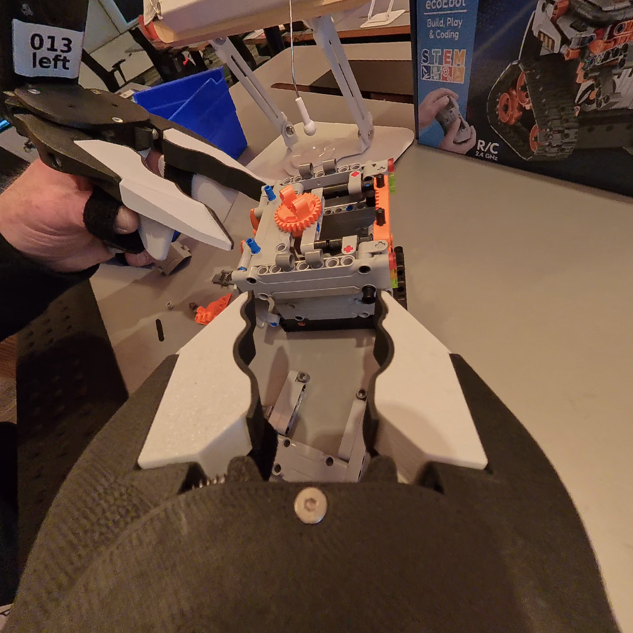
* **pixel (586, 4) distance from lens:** 6.5 in
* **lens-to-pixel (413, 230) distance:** 10.3 in
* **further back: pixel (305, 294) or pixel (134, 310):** pixel (134, 310)
